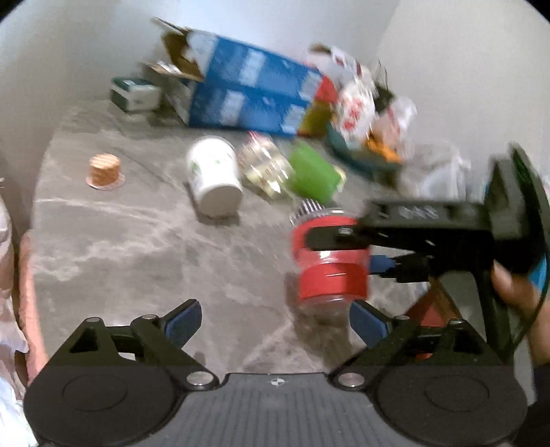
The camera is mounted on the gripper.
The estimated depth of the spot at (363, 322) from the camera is 12.4 cm.
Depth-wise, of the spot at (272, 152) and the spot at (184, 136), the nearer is the spot at (272, 152).
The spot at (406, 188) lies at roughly 60.9 cm from the camera.
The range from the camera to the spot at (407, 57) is 77.8 cm.
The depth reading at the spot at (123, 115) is 44.3 cm.
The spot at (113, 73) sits 46.0 cm from the camera.
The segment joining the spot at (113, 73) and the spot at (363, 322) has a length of 75.5 cm.
